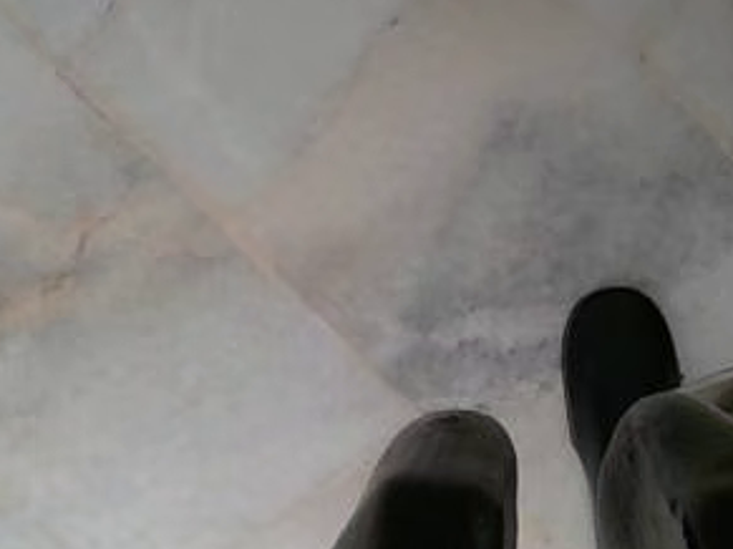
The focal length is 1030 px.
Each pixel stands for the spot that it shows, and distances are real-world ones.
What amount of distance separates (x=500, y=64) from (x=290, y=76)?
137 millimetres

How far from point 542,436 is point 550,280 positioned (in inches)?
4.00

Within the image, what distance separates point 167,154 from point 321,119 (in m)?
0.10

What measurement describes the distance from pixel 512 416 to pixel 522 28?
0.25 metres

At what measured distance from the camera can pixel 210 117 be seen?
2.294ft

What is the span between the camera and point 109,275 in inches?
27.95

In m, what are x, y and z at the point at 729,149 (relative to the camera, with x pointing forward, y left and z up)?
(0.641, -0.231, 0.080)

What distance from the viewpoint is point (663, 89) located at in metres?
0.65

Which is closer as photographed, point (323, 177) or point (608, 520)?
point (608, 520)

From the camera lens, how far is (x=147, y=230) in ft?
2.31

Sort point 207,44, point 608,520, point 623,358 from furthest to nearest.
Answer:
point 207,44, point 623,358, point 608,520

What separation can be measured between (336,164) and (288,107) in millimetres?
50

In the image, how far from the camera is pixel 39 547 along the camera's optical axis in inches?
28.41

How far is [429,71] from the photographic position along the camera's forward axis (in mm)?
680

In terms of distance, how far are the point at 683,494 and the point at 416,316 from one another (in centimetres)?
60.0

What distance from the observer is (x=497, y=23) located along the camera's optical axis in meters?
0.67

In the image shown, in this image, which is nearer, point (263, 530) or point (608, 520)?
point (608, 520)

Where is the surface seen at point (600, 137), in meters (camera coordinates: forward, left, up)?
(0.655, -0.151, 0.088)

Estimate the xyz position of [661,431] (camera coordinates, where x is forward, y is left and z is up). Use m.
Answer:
(0.081, -0.024, -0.013)

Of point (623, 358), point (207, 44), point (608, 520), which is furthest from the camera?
point (207, 44)

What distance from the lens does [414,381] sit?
0.67m

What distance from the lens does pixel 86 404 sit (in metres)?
0.71
